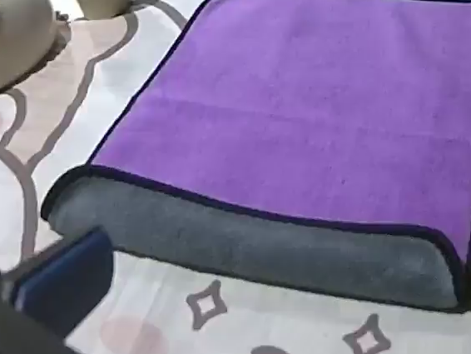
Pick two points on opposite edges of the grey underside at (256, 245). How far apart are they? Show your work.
Physical size ≈ 4.1 cm
Opposite edges: (249, 279), (262, 217)
Apparent size = √((262 - 249)² + (279 - 217)²) = 63 px
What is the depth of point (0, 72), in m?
0.549
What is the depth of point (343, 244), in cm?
38.0
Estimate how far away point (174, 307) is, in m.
0.367
